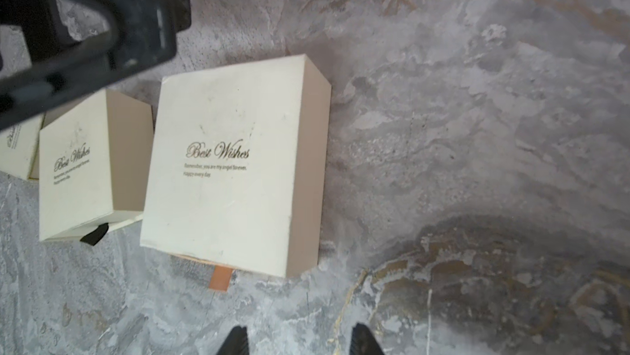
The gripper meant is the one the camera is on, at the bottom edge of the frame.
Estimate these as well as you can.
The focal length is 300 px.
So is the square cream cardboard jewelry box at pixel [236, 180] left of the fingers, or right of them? left
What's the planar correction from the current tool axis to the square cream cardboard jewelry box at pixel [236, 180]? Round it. left by 3 centimetres / up by 2 centimetres
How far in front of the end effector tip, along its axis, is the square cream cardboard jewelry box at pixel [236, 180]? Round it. around 6 centimetres
